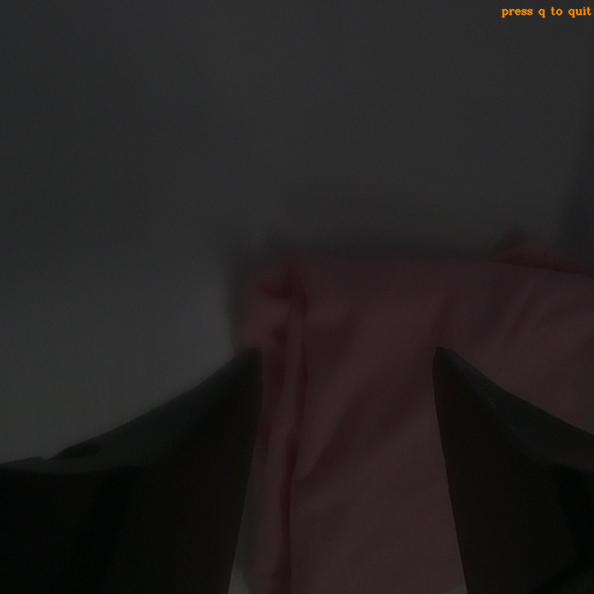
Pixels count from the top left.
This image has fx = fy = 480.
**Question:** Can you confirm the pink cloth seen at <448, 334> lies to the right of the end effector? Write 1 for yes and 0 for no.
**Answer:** 1

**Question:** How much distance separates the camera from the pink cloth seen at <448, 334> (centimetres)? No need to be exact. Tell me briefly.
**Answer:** Depth: 23 centimeters.

